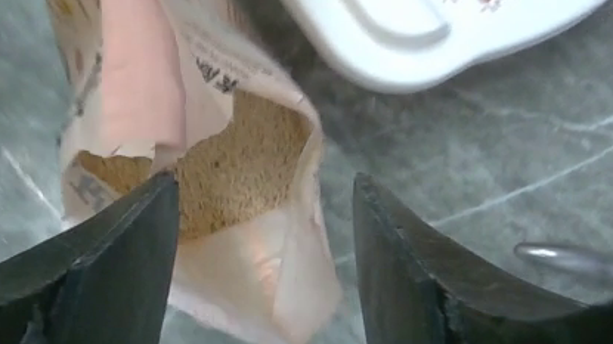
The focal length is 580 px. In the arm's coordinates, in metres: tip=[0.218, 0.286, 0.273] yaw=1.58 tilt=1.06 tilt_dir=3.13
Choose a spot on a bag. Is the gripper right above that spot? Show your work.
Bag: pixel (176, 89)
Spot straight below the gripper: (264, 202)
Gap right in the image ≈ -0.019 m
Gap up in the image ≈ 0.017 m
Image right, in the arm's axes = (cos(yaw), sin(yaw)) = (cos(1.58), sin(1.58)) = (-0.009, 1.000)
Image up, in the arm's axes = (-sin(yaw), cos(yaw)) = (-1.000, -0.009)
Move = gap right · image right + gap up · image up = -0.019 · (-0.009, 1.000) + 0.017 · (-1.000, -0.009) = (-0.017, -0.019) m
Goal = tip + move = (0.218, 0.286) + (-0.017, -0.019) = (0.201, 0.267) m
Length of the move = √((-0.017)² + (-0.019)²) = 0.025 m
Lined up (within 0.02 m)? 0.025 ≥ 0.02, so no
